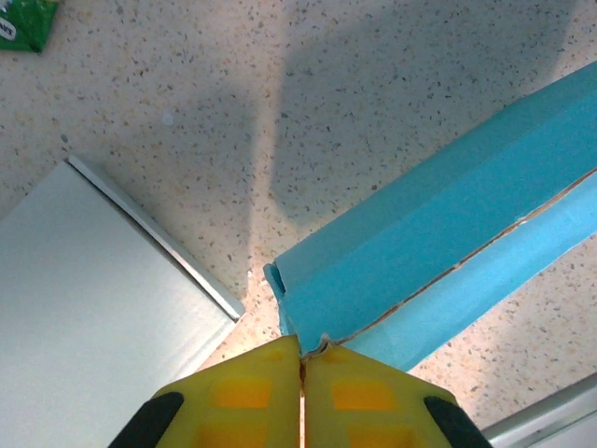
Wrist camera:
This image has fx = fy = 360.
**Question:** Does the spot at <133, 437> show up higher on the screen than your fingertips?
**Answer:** No.

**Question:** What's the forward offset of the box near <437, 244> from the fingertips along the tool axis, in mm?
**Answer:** 41 millimetres or so.

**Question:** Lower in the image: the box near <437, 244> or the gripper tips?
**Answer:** In the image, the gripper tips appear lower than the box near <437, 244>.

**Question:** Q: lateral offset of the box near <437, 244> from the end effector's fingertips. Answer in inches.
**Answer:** Looks like 2 inches to the right.

